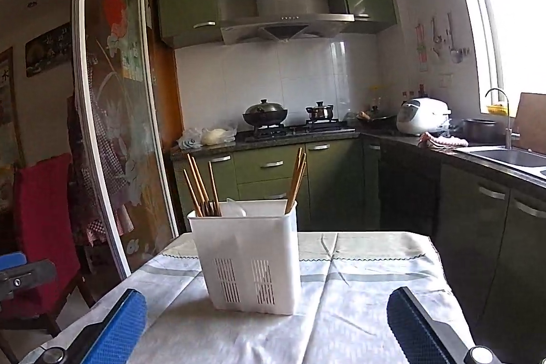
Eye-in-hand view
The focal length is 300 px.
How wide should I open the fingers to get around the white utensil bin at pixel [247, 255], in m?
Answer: 0.141
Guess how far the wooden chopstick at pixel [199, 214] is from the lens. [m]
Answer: 0.427
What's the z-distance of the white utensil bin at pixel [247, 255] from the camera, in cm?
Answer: 39.2
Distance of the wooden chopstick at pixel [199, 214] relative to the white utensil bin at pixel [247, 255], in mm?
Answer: 97
